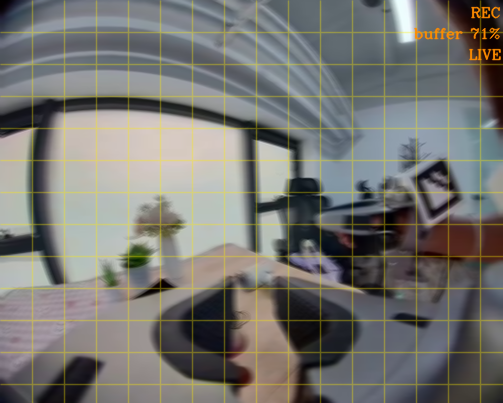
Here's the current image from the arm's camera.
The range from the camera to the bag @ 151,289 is 0.38 m.
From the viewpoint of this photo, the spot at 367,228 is 0.14 m away.
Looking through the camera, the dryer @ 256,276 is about 0.42 m away.
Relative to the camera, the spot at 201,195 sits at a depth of 1.15 m.
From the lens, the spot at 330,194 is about 2.26 m away.
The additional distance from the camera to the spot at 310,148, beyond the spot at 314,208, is 0.54 m.
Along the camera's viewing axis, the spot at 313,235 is 1.26 m out.
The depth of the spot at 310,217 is 1.29 m.
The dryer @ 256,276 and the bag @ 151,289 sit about 0.38 m from each other.
